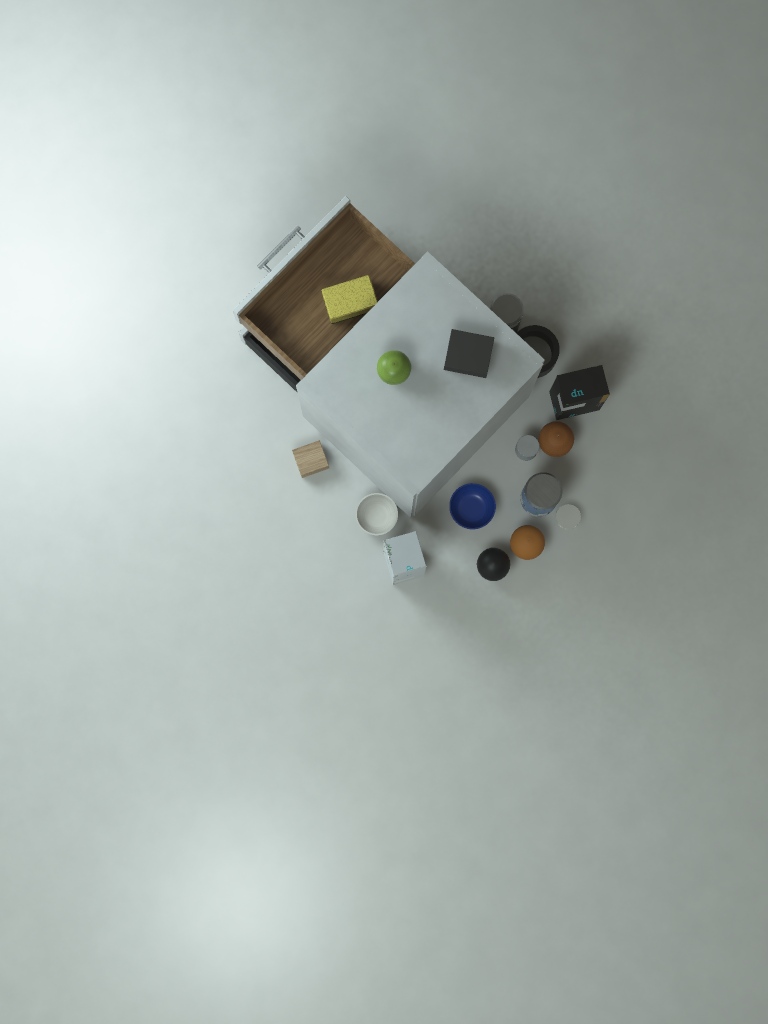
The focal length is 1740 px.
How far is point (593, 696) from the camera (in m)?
3.46
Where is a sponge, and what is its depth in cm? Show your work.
Location: (349, 299)
Edges: (326, 306), (374, 292)
Size in the image = sqrt((374 - 326)^2 + (306 - 292)^2) = 50 px
Actual size: about 9.5 cm
Depth = focal length * actual size / size in the image = 1740 * 9.5 / 50 = 330.6 cm
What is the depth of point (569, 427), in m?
3.48
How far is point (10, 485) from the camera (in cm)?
351.0
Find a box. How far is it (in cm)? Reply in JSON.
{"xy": [579, 392], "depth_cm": 337.5}
